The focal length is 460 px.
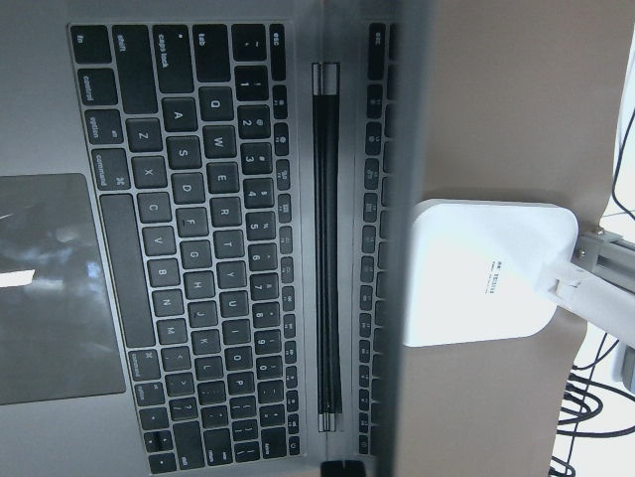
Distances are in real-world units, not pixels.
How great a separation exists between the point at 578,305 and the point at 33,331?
0.379 m

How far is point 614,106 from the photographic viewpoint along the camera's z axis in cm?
38.5

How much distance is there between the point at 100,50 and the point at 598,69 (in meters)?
0.362

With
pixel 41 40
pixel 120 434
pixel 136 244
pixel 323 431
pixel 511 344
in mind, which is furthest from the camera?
pixel 511 344

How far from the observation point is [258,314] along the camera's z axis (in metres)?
0.311

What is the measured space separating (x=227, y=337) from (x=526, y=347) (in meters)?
0.295

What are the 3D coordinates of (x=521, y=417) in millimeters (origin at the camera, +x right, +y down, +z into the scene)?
(211, 184, 477)

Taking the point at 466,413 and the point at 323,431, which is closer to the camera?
the point at 323,431

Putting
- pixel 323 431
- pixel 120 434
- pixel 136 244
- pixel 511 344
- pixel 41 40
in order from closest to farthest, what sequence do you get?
pixel 41 40, pixel 136 244, pixel 120 434, pixel 323 431, pixel 511 344

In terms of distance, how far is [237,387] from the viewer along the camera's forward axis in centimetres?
32.5

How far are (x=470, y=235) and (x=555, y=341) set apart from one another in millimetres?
186

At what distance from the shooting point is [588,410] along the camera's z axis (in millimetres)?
603

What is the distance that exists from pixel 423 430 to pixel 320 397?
0.176 m

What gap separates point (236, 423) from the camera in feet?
1.102

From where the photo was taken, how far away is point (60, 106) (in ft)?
0.784

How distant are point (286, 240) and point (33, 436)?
20.6cm

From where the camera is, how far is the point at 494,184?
36.4 cm

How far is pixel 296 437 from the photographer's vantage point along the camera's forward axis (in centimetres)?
35.6

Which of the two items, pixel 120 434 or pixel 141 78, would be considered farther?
pixel 120 434

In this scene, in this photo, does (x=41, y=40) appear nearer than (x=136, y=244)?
Yes

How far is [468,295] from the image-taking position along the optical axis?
37.1 cm

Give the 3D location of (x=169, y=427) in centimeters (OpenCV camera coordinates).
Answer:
(-10.3, 13.0, 32.1)

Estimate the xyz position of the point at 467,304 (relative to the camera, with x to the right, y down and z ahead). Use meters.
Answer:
(0.122, 0.052, 0.374)
